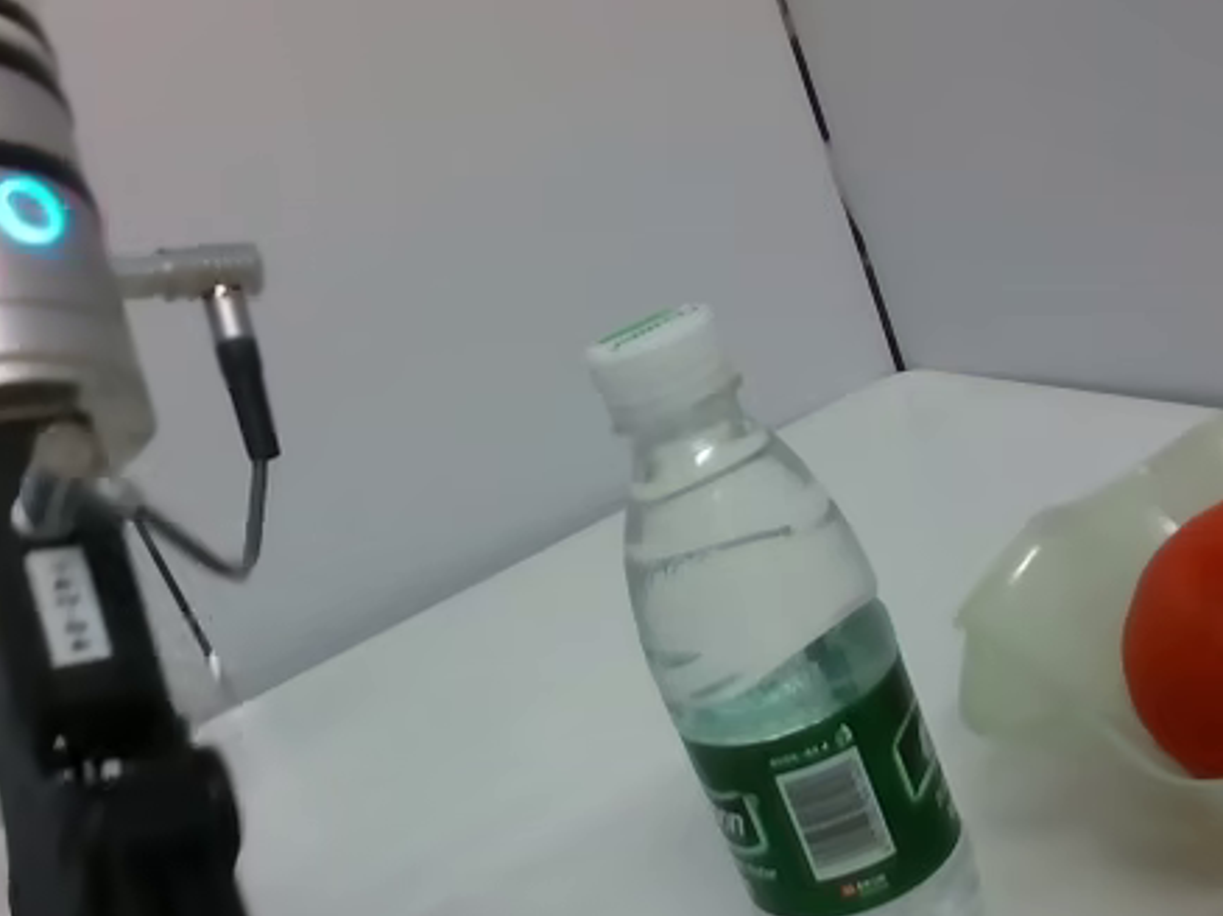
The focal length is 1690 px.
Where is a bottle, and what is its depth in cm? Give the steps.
Position in the image: (766, 629)
Edges: (665, 698), (886, 610)
Size in pixels = √((886 - 665)² + (698 - 610)²) = 238 px
Physical size ≈ 5.7 cm
Depth = focal length · physical size / size in pixels = 1690 · 5.7 / 238 = 40.5 cm
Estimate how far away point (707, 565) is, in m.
0.391
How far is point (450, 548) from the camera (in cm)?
89.2
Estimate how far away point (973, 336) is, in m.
0.865
